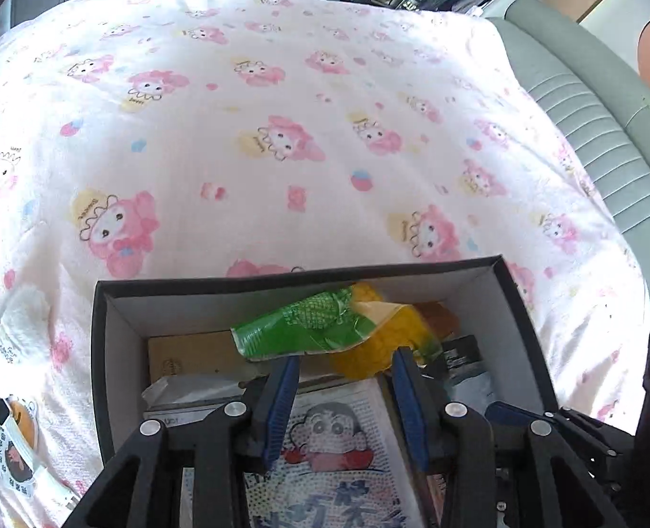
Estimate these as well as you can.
Prompt: Estimate the camera's range to point (276, 209). Answer in m.
Response: 0.295 m

Prompt: Estimate the camera's range to point (432, 468). Answer in m.
Response: 0.060 m

Prompt: Estimate the camera's range to point (569, 288). Answer in m.
Response: 0.383 m

Prompt: Estimate the camera's range to point (288, 110). Answer in m.
Response: 0.372 m

Prompt: Estimate the camera's range to point (294, 92). Answer in m.
Response: 0.397 m

Prompt: Estimate the camera's range to point (239, 148). Answer in m.
Response: 0.312 m

Prompt: What's the z-distance of point (438, 37) from the camera? Answer in m.
Response: 0.784 m

